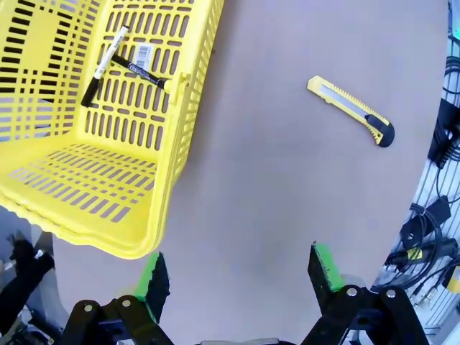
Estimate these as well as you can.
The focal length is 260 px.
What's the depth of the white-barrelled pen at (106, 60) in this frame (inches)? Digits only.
12.3

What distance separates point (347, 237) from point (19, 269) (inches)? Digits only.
85.7

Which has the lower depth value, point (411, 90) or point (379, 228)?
point (411, 90)

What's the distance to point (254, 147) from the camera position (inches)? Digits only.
13.5

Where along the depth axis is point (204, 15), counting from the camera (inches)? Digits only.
5.7

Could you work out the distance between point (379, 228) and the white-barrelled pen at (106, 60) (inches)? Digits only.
18.6

